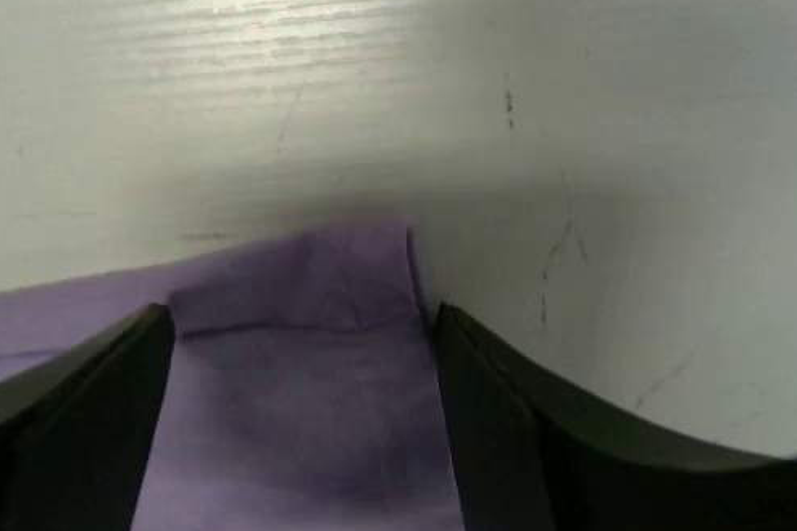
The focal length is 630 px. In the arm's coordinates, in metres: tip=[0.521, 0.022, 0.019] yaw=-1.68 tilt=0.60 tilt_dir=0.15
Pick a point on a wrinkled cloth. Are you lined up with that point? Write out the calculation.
Wrinkled cloth: pixel (299, 499)
Where the gripper would land if lowered straight down: (307, 311)
Offset right in the image ≈ -0.003 m
Offset up in the image ≈ -0.059 m
Image right, in the arm's axes = (cos(yaw), sin(yaw)) = (cos(-1.68), sin(-1.68)) = (-0.109, -0.994)
Image up, in the arm's axes = (-sin(yaw), cos(yaw)) = (0.994, -0.109)
Move = offset right × image right + offset up × image up = -0.003 × (-0.109, -0.994) + (-0.059) × (0.994, -0.109) = (-0.058, 0.009) m
New position = tip + move = (0.521, 0.022) + (-0.058, 0.009) = (0.463, 0.031) m
Length of the move = √((-0.058)² + 0.009²) = 0.059 m
Lined up (within 0.02 m)? 0.059 ≥ 0.02, so no
